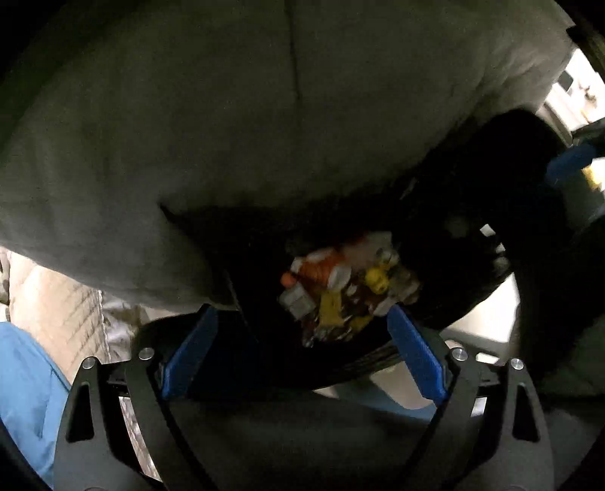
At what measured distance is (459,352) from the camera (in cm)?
6.7

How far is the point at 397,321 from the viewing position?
0.336ft

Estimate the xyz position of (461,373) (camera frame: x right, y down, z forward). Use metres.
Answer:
(0.053, 0.042, 0.056)

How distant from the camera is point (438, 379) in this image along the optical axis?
0.060m

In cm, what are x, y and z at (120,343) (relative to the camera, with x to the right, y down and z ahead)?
(-47.0, 24.7, 42.1)

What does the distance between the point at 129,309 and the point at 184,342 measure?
2.141 feet

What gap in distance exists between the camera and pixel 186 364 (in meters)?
0.077

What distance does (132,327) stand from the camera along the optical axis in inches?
19.37

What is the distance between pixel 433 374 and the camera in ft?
0.212

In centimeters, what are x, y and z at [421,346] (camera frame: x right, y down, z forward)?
(4.6, 3.9, 7.8)

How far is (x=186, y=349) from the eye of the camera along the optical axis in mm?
79

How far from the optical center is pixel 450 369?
6.3cm

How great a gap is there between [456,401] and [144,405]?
90 millimetres

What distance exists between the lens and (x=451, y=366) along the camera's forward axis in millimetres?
63
